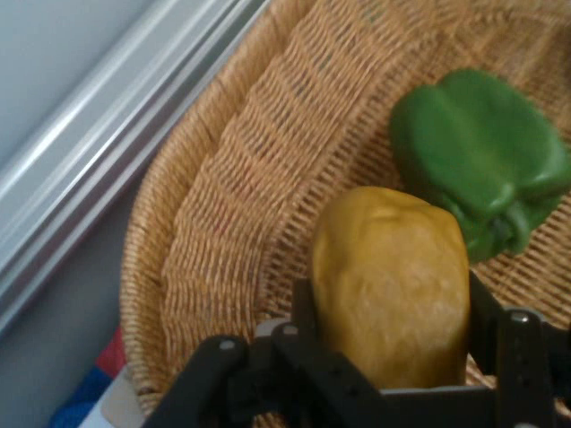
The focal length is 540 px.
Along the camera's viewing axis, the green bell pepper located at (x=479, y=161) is 23.2 cm out.
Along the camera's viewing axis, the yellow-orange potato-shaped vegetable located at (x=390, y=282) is 15.0 cm out.
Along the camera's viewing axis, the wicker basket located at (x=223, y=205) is 29.0 cm out.
